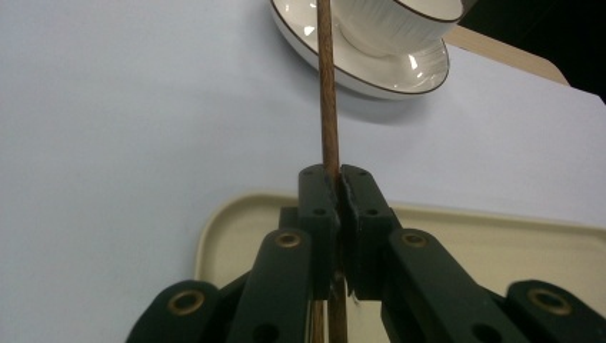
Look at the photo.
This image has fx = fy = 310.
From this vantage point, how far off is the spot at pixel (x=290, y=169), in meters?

0.199 metres

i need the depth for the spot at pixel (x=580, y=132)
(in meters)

0.395 metres

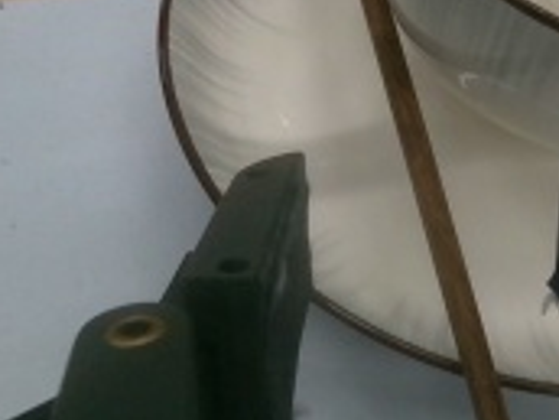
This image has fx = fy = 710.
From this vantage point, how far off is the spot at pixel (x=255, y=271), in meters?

0.075 metres

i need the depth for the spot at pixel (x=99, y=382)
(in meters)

0.066 metres

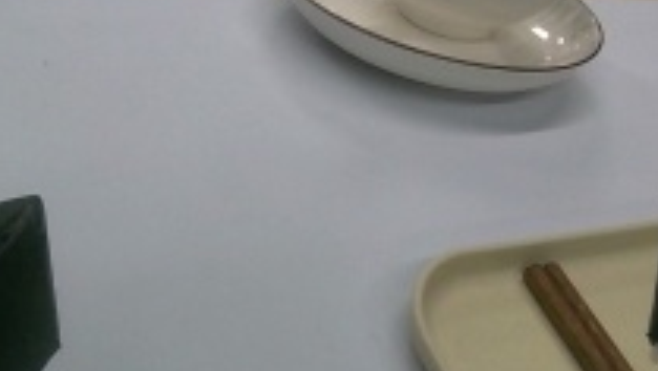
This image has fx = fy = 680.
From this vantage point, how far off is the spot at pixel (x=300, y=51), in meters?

0.344 metres

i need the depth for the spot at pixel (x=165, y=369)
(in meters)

0.185 metres

